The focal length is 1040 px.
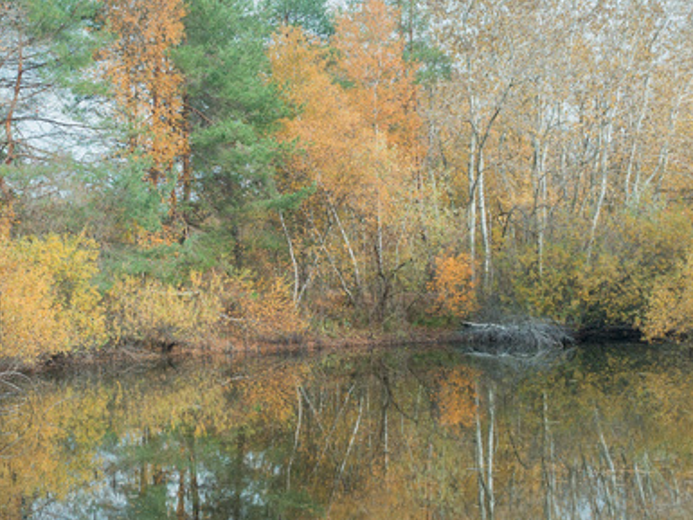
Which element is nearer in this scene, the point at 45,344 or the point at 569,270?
the point at 45,344

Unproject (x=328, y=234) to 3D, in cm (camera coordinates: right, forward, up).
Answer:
(-57, 2872, 67)

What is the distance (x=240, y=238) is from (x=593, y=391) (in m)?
13.2

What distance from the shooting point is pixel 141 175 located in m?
23.8

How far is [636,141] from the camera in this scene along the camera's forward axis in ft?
88.1

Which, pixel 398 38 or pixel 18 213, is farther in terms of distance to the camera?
pixel 398 38

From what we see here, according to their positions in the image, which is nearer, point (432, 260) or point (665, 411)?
point (665, 411)

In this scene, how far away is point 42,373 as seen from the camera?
68.9ft

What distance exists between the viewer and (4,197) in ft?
76.0

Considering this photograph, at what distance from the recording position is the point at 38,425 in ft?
45.5

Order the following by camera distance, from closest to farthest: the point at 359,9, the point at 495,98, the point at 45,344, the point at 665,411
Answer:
the point at 665,411 → the point at 45,344 → the point at 495,98 → the point at 359,9

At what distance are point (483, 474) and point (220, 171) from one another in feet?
61.0

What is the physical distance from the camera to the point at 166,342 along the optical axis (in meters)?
25.0

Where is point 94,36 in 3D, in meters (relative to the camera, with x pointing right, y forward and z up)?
(-6.05, 24.60, 5.38)

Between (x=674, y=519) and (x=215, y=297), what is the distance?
692 inches

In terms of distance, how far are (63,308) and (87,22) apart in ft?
26.7

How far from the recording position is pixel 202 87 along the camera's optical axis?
27547 millimetres

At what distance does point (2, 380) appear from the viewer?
1782cm

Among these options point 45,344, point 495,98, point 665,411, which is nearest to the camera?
point 665,411

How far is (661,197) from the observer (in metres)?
27.5

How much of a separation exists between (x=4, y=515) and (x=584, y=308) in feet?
66.7

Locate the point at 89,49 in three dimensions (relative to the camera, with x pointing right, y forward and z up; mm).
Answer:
(-6128, 24351, 5037)

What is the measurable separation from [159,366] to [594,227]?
1071cm
